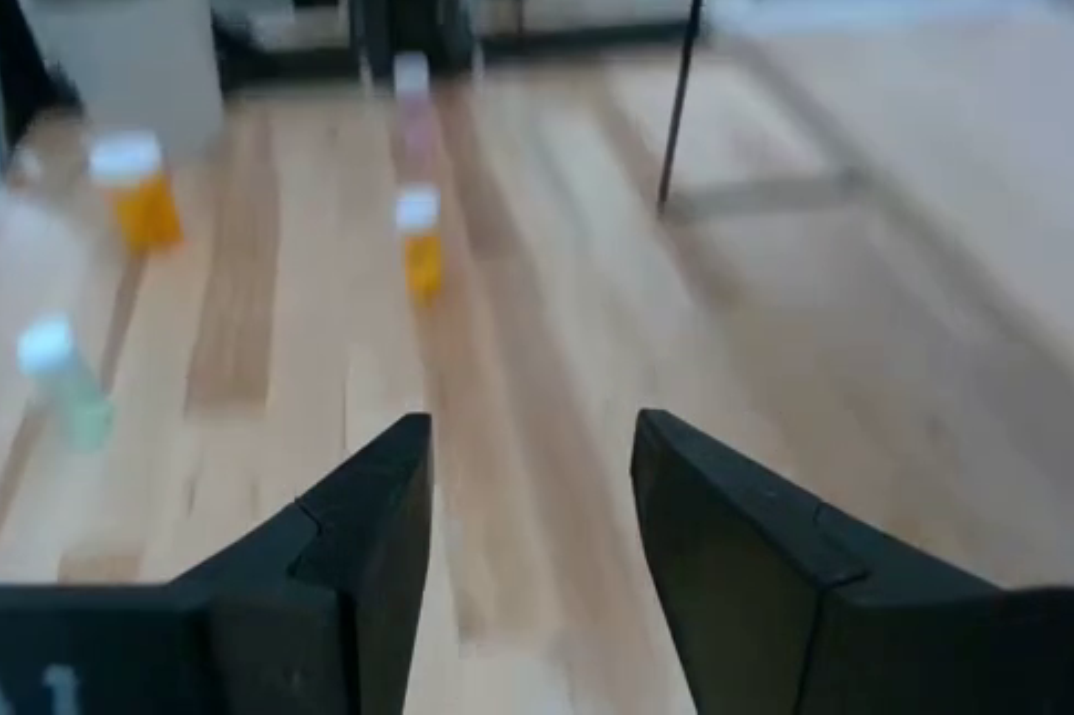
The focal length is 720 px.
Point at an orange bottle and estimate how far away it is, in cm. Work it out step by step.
Location: (127, 153)
Opposite edges: (117, 134), (150, 249)
Span in the image = √((150 - 117)² + (249 - 134)²) = 120 px
True span ≈ 7.9 cm
Depth = focal length · true span / span in the image = 720 · 7.9 / 120 = 47.4 cm
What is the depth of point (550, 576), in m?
0.315
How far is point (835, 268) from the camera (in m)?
0.463
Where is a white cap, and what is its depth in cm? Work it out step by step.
Location: (47, 339)
Opposite edges: (18, 350), (72, 337)
Span in the image = √((72 - 18)² + (350 - 337)²) = 56 px
True span ≈ 2.5 cm
Depth = focal length · true span / span in the image = 720 · 2.5 / 56 = 32.1 cm
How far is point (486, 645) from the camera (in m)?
0.293
